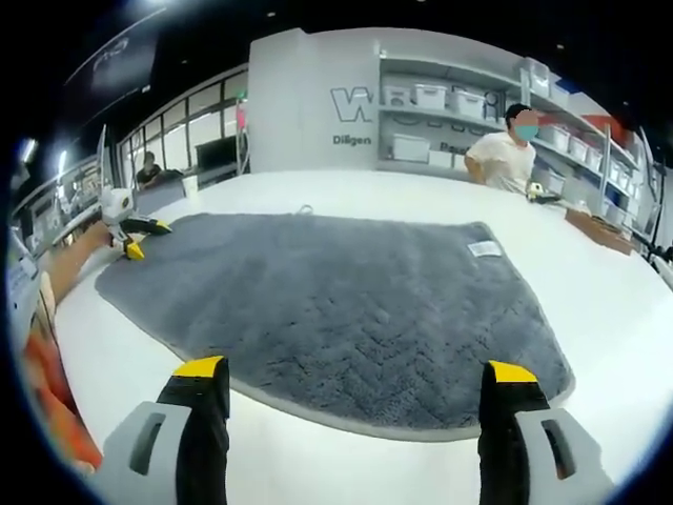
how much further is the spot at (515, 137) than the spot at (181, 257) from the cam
Approximately 631 mm.
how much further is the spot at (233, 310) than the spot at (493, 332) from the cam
Approximately 25 mm.
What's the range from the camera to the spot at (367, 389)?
Approximately 133 mm.
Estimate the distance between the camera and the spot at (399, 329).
Approximately 178 mm.
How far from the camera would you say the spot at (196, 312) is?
Approximately 184 mm.
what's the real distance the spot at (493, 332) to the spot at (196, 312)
Approximately 289 mm.
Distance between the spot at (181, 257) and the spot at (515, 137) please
Approximately 1630 mm.
